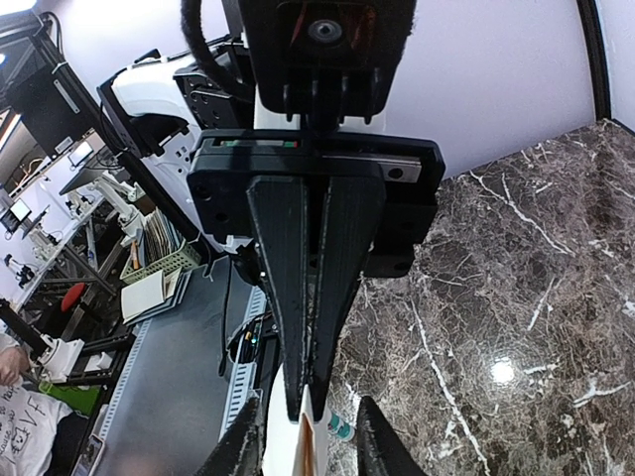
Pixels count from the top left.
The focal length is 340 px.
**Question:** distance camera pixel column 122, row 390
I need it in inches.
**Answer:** 25.3 in.

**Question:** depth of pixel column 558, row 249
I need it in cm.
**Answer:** Maybe 38.6 cm.

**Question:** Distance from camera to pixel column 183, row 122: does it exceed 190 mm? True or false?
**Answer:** True.

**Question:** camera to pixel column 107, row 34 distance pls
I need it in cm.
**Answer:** 51.0 cm, roughly.

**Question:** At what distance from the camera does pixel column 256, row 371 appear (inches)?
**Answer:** 20.0 in or so.

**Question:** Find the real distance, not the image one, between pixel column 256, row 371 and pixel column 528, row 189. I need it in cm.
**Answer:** That's roughly 54.1 cm.

